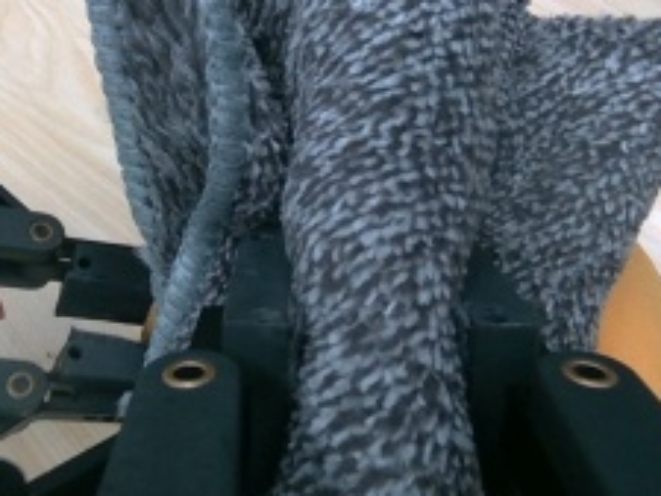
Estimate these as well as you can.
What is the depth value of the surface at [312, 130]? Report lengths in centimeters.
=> ~8.2 cm
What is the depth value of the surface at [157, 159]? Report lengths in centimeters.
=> ~9.3 cm
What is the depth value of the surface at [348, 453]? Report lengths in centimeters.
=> ~7.1 cm
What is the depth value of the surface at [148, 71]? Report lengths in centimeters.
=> ~8.9 cm
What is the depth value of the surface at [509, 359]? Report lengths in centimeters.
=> ~7.8 cm
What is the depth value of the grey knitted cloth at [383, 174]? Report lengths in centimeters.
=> ~7.8 cm
